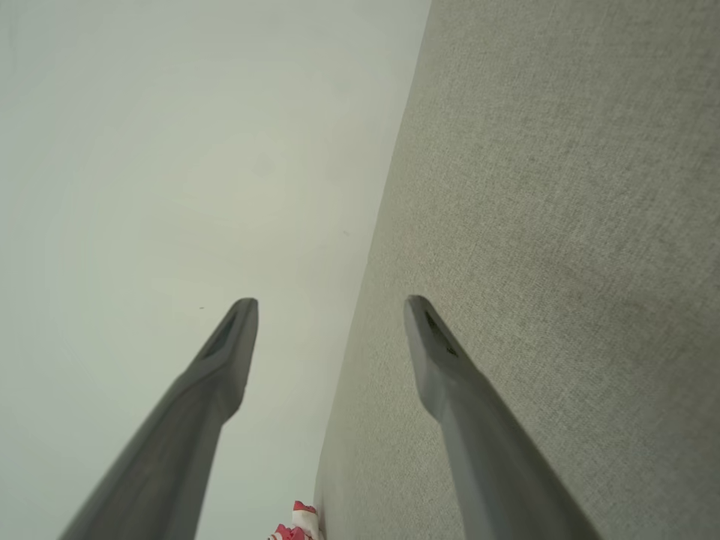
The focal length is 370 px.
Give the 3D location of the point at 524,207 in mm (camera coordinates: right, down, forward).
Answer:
(84, -32, 194)

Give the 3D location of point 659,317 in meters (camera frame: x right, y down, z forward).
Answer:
(0.104, 0.017, 0.128)

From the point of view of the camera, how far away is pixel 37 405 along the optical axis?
0.755 m

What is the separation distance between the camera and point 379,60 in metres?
0.557

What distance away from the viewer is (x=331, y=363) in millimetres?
801

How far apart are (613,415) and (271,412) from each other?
2.710 ft

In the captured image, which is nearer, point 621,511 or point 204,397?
point 204,397

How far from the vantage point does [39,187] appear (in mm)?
566

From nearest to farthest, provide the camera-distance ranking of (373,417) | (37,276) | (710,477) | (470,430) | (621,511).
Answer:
(470,430) → (710,477) → (621,511) → (373,417) → (37,276)

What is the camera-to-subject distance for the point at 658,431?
0.400 ft

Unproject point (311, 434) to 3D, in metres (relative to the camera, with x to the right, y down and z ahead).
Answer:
(-0.123, 0.419, 0.898)

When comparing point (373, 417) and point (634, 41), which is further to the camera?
point (373, 417)

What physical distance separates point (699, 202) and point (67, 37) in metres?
0.694

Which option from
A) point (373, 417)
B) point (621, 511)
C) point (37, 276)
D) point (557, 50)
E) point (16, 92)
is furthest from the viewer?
point (37, 276)

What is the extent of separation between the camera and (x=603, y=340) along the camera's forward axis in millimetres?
146

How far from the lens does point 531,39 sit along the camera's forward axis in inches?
8.08

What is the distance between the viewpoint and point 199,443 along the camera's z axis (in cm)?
7.0

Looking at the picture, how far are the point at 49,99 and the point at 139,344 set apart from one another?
45.1cm

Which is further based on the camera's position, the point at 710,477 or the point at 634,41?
the point at 634,41

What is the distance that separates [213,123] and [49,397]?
0.713 meters

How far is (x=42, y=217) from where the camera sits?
586 mm

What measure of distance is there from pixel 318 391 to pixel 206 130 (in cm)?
57.9

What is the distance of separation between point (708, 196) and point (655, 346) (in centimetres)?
5.1
